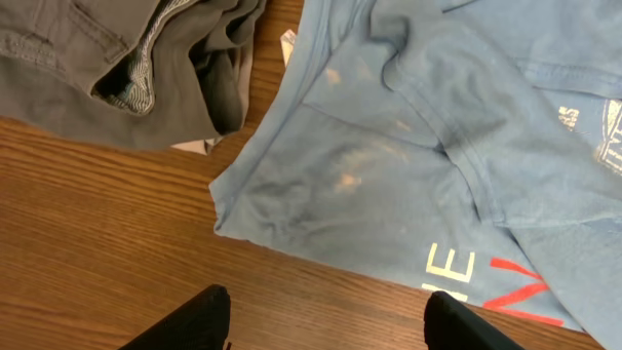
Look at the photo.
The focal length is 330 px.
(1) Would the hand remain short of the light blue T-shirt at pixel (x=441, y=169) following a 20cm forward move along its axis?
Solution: nope
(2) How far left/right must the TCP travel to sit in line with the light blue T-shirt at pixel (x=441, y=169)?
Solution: right 7.9cm
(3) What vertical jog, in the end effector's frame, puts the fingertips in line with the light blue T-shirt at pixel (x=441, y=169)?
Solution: down 2.1cm
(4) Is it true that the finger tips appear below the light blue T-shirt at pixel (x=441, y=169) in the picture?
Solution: yep
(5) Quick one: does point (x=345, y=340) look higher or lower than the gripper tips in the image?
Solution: lower
